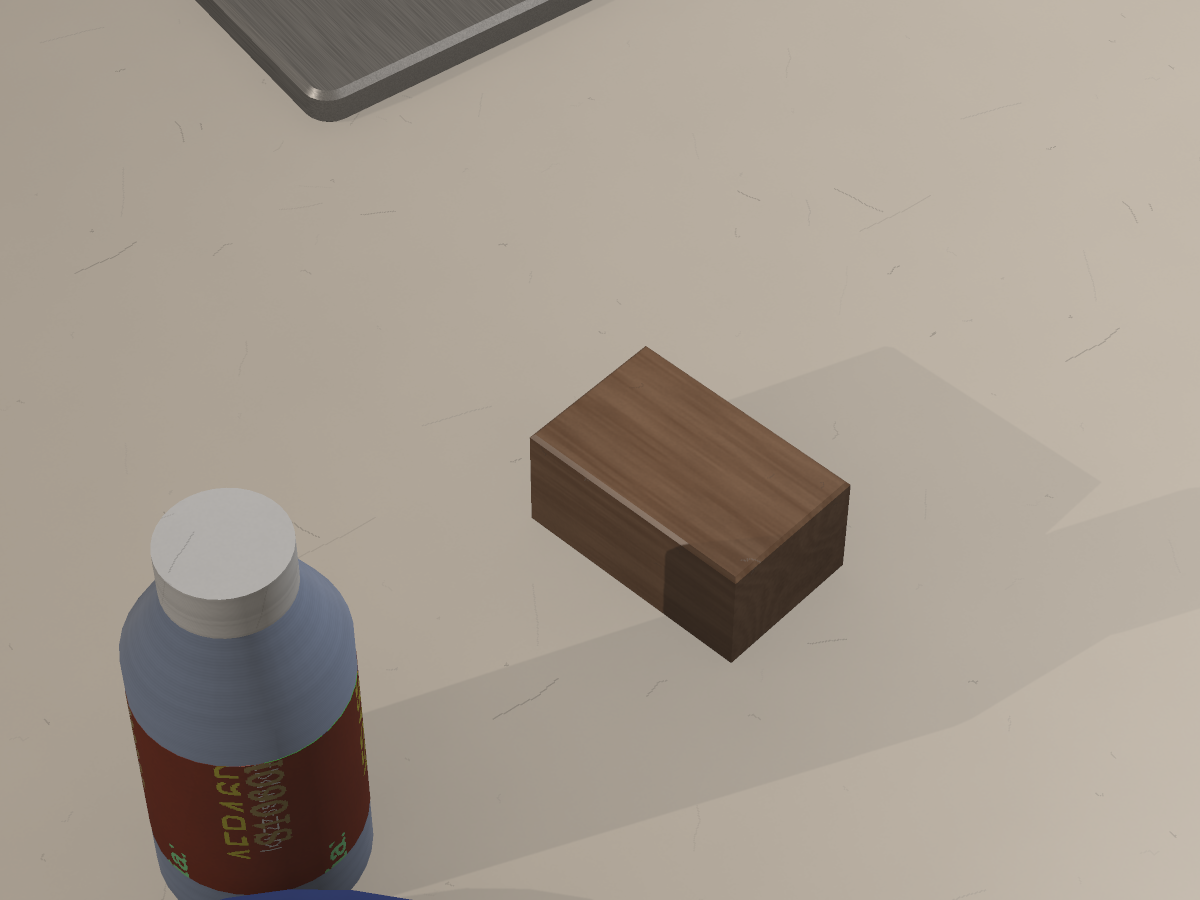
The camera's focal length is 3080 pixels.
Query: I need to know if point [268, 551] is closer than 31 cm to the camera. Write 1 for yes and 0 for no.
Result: 0
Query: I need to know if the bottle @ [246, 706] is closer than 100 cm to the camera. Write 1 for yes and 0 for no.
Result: 1
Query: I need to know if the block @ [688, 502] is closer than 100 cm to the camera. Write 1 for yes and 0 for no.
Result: 1
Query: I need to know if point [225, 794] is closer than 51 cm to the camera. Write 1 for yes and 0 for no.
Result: 0
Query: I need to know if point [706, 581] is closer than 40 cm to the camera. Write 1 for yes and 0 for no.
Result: 0
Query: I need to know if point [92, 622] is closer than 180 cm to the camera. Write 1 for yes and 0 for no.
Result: 1
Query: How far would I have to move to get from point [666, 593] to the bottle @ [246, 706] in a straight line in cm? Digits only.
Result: 14.4
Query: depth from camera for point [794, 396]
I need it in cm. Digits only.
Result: 81.2
